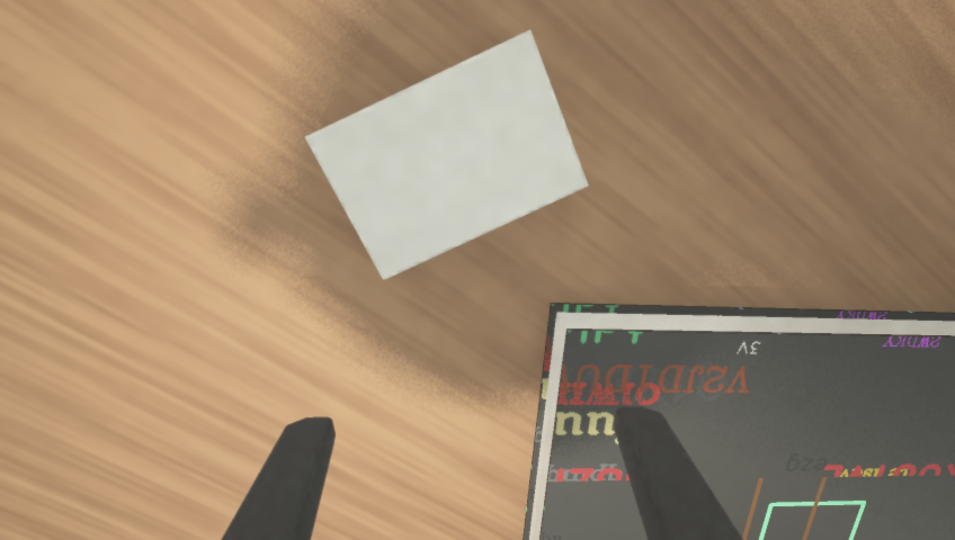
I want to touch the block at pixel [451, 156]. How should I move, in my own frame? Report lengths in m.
left 0.00; up 0.03; forward 0.03
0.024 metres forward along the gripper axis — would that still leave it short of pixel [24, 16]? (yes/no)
Yes.
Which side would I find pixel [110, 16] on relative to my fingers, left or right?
left
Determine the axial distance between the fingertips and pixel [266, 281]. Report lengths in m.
0.04
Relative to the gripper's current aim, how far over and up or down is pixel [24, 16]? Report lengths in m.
left 0.08; up 0.05
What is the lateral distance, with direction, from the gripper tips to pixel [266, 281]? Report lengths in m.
left 0.04
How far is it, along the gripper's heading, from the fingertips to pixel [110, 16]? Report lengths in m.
0.05
